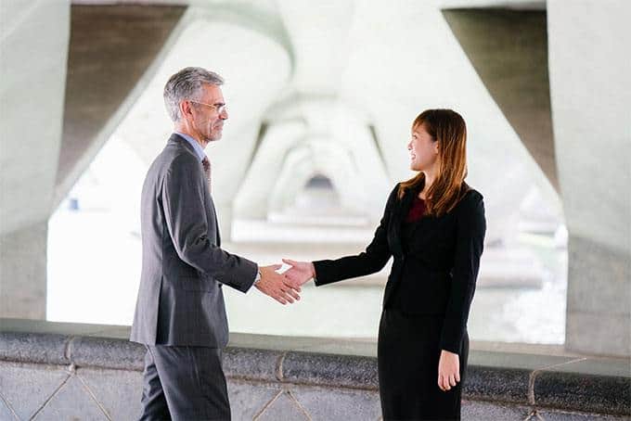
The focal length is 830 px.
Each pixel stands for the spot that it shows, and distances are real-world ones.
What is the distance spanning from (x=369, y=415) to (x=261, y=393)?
46cm

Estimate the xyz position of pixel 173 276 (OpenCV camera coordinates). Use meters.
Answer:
(-0.45, 0.21, 2.62)

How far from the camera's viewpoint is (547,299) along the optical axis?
16531 mm

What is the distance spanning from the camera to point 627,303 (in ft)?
32.5

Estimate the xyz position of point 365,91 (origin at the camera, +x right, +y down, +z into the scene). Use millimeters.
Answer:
(1206, -2896, 20172)

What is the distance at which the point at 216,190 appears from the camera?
963 inches

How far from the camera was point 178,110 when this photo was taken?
273 cm

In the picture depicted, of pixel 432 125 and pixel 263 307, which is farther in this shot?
pixel 263 307

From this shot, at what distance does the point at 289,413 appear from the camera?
3.41 metres

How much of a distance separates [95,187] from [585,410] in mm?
49454

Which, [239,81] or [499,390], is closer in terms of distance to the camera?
[499,390]

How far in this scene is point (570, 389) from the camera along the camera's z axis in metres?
3.04

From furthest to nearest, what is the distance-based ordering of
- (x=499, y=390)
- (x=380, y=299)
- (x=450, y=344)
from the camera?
1. (x=380, y=299)
2. (x=499, y=390)
3. (x=450, y=344)

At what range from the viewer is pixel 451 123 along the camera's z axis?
2.55 metres

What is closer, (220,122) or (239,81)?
(220,122)

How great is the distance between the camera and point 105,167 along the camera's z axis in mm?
19812

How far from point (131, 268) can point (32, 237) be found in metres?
5.91

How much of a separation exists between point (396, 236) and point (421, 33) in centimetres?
1149

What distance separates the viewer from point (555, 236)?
4131 centimetres

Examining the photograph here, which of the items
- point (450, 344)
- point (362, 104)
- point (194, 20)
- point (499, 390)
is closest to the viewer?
point (450, 344)

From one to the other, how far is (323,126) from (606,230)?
19.8m

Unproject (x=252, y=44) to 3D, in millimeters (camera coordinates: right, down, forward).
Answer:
(-1128, -2982, 14953)

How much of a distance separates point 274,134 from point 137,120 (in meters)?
11.6
